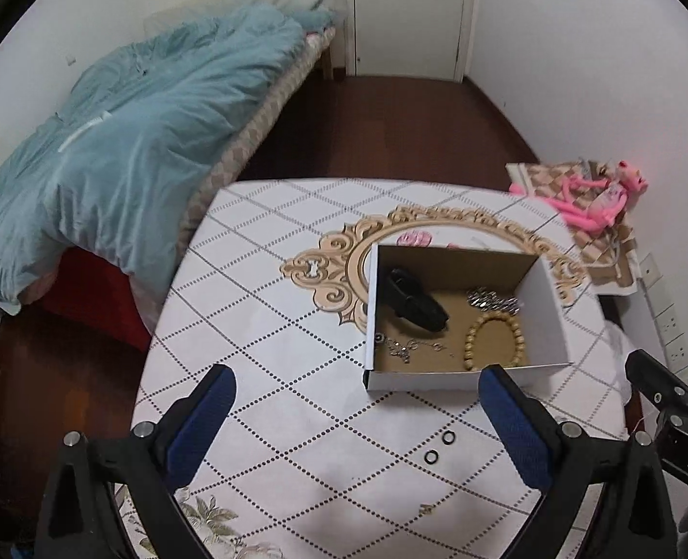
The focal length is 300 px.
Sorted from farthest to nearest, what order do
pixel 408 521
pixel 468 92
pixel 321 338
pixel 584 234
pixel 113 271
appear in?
pixel 468 92 > pixel 584 234 > pixel 113 271 > pixel 321 338 > pixel 408 521

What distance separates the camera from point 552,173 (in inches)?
30.44

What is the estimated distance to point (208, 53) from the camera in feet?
2.790

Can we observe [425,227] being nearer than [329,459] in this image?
No

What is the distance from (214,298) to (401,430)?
25.0 cm

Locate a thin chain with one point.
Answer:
(409, 346)

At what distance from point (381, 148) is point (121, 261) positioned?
4.005ft

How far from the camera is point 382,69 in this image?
1.883 metres

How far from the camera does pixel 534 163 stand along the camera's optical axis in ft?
3.742

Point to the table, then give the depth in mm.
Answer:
(265,338), 297 mm

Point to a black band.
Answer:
[415, 301]

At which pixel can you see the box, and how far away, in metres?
(464, 379), 0.211 metres

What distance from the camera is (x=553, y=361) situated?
219 millimetres

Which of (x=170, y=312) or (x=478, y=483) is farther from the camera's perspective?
(x=170, y=312)

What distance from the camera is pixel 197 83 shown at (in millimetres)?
458

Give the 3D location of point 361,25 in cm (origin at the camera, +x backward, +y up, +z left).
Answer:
(-156.4, 183.3, -10.6)

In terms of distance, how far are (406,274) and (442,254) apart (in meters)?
0.042

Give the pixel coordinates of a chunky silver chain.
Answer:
(493, 301)

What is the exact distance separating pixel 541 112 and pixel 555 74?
0.226 m

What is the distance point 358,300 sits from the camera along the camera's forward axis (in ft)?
1.045

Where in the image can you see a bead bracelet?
(495,342)

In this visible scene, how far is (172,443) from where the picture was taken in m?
0.062

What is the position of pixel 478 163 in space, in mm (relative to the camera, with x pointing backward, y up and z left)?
(-1211, 543, -623)
